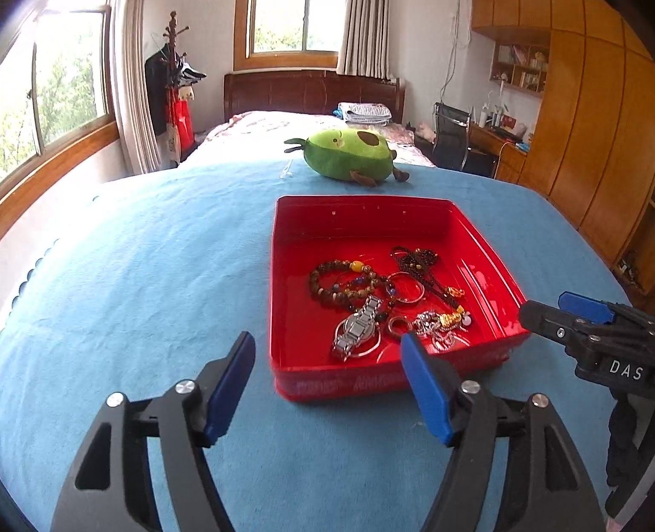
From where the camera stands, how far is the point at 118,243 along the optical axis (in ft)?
1.118

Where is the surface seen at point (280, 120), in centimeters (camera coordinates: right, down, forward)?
(-40.6, -125.3, 197.3)

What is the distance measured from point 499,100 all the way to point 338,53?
1901mm

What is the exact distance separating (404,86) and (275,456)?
2963 mm

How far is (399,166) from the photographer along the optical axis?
604 millimetres

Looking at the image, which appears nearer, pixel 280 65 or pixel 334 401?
pixel 334 401

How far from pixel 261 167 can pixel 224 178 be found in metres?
0.090

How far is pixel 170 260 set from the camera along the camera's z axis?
0.319 metres

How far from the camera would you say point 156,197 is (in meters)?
0.458

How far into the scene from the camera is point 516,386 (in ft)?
0.677

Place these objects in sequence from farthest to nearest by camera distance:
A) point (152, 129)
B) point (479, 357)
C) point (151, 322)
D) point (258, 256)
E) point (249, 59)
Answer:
point (249, 59), point (152, 129), point (258, 256), point (151, 322), point (479, 357)

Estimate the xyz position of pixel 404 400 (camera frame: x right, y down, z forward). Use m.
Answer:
(0.069, 0.119, 0.204)

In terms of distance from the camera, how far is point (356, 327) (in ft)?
0.810

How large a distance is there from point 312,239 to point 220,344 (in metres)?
0.188

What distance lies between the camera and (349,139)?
45.9 cm

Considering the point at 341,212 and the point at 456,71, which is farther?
the point at 456,71

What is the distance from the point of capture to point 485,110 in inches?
83.61
